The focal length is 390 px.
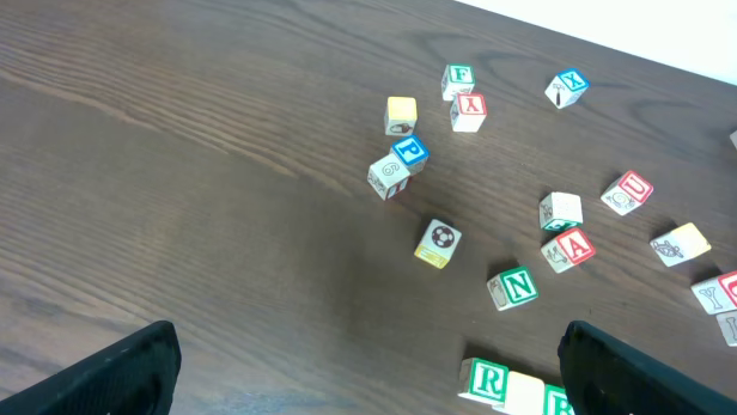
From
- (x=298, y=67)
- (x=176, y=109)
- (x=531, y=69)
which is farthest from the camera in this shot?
(x=531, y=69)

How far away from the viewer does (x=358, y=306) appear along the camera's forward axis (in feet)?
1.158

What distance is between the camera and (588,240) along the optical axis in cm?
36.8

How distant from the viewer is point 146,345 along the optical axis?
8.3cm

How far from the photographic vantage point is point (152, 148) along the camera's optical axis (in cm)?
40.3

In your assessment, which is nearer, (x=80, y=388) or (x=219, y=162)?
(x=80, y=388)

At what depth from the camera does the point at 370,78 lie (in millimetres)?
473

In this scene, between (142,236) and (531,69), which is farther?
(531,69)

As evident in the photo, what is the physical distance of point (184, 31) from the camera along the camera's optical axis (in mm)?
479

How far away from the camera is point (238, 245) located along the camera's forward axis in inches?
14.45

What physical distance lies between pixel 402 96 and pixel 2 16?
0.491m

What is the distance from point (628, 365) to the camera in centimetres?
7.0

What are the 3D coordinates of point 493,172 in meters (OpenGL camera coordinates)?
(0.138, 0.038, -0.429)

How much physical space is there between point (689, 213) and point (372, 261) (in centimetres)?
36.3

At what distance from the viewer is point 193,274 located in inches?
13.84

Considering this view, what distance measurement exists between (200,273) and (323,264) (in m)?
0.112

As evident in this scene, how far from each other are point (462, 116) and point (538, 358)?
0.832ft

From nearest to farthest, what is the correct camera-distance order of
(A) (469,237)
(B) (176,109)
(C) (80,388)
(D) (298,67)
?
(C) (80,388), (A) (469,237), (B) (176,109), (D) (298,67)

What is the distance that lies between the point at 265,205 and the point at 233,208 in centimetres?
3.0

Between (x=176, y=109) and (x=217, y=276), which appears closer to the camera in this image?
(x=217, y=276)

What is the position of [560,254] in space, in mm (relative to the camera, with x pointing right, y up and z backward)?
(182, -44, -368)

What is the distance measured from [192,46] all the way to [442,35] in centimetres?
31.9

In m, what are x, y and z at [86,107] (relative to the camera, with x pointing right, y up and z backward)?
(-0.308, 0.110, -0.419)
